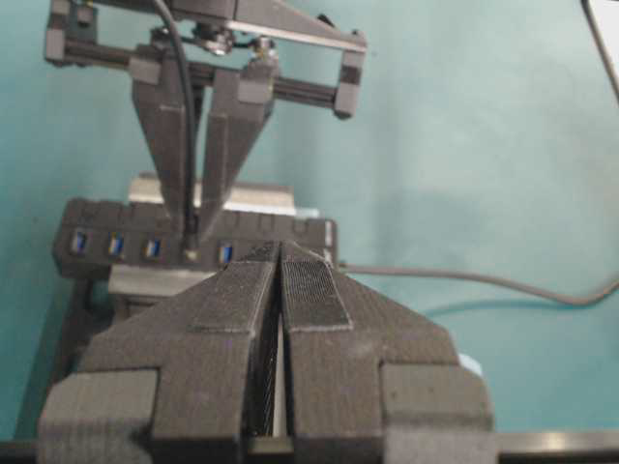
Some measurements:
Is the surface at (451, 15) more than 9.3 inches from where the picture was taken? Reply YES or NO.
Answer: YES
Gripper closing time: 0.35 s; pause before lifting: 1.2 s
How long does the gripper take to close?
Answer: The gripper takes 0.35 s to close.
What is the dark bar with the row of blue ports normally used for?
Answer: Connecting USB devices
Out of the surface at (478, 124) and the hub @ (98, 217), which is closer in?
Answer: hub @ (98, 217)
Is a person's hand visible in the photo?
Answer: No, there isn't one
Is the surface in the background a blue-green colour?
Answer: Yes, it is
